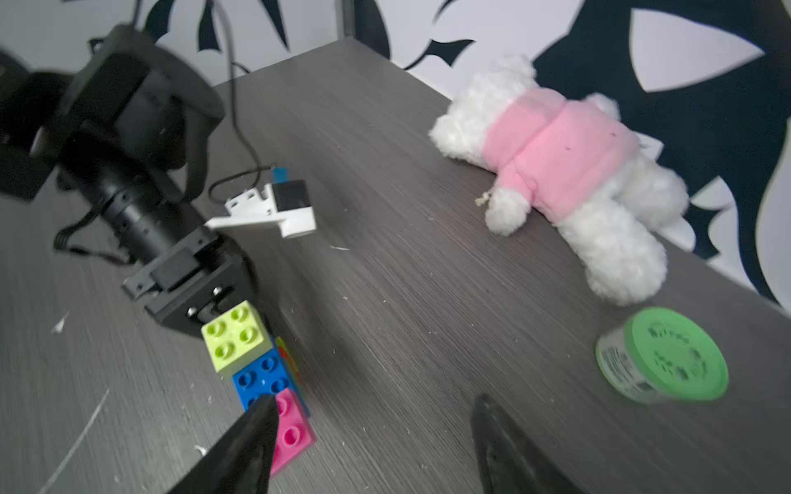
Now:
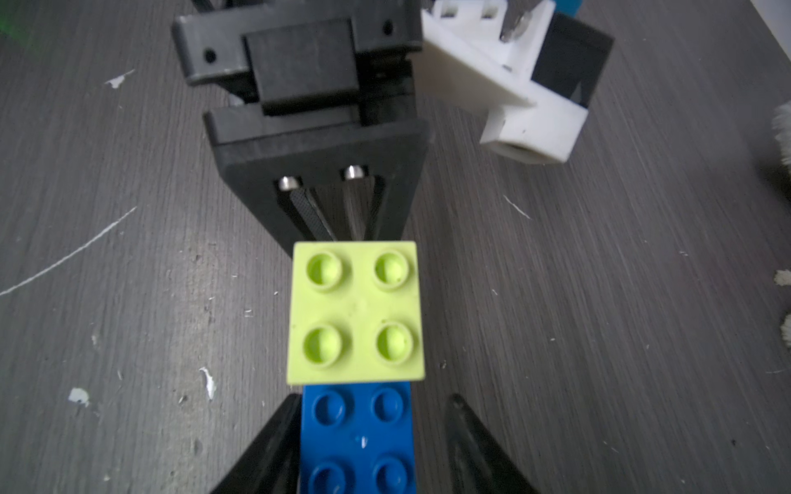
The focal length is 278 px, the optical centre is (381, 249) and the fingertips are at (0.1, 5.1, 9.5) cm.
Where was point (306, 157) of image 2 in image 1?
[193, 297]
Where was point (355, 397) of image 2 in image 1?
[254, 370]
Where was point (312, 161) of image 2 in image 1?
[197, 297]
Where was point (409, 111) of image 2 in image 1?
[231, 253]
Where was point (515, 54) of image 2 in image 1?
[271, 205]
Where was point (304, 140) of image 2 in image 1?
[189, 292]
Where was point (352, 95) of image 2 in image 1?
[199, 267]
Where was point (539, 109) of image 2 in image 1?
[289, 218]
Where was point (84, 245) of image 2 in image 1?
[83, 432]
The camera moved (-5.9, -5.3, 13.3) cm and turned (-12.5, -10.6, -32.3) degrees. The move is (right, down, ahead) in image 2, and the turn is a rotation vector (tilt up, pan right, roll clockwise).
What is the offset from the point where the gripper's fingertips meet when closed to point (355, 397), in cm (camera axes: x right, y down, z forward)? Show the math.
Match in image 1: (254, 370)
Lens distortion: small
Without the rotation = (254, 370) rotated by (12.5, 10.6, 32.3) degrees = (290, 238)
Parallax in y = 238 - 397 = -159 px
Pixels from centre = 238 - 249 = -11 px
Depth = (focal length * move down - pixels from centre * move ahead) / parallax = (278 * (-5.3) - (-11) * 13.3) / (-159) = (-1473.4 - (-146.3)) / (-159) = -1327.1 / (-159) = 8.3 cm
Right of the camera: about -0.8 cm
Down from the camera: about 4.1 cm
From the fingertips = (right, down, depth) - fingertips = (-0.8, 4.1, 8.3) - (0.1, 5.1, 9.5) = (-0.9, -1.0, -1.2) cm
Would closing now pinch that exact spot? maybe
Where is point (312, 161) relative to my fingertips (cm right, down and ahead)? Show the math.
Match in image 1: (197, 297)
Lens distortion: small, but non-square pixels can throw off triangulation
Depth: about 8.7 cm
Right of the camera = (x - centre x) * depth / focal length = (312 - 381) * 8.7 / 278 = -2.2 cm
Down from the camera = (y - centre y) * depth / focal length = (161 - 249) * 8.7 / 278 = -2.8 cm
From the fingertips = (right, down, depth) - fingertips = (-2.2, -2.8, 8.7) - (0.1, 5.1, 9.5) = (-2.3, -7.9, -0.8) cm
Would closing now pinch that exact spot? no
